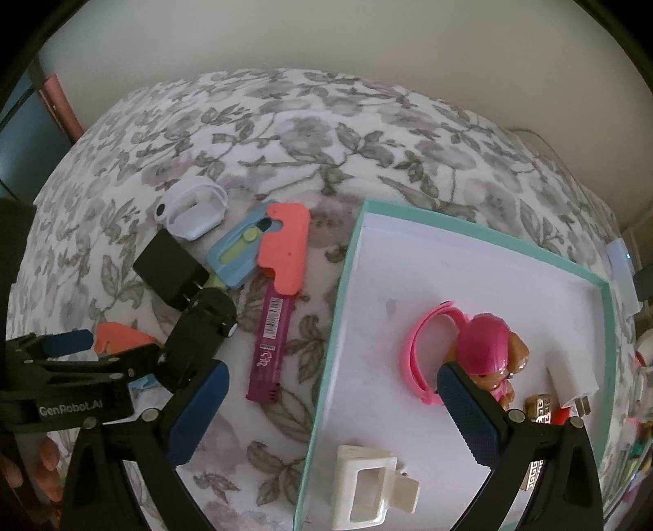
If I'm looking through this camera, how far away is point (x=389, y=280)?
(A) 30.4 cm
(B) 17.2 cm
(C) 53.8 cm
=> B
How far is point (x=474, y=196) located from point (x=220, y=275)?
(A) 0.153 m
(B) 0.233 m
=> B
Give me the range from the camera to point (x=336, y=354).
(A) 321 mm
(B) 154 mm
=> B
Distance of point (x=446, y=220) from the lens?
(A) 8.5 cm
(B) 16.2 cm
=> B
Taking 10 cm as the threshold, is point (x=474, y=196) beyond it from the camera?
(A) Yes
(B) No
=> A
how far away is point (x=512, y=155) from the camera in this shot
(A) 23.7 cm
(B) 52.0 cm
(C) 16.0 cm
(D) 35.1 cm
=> A
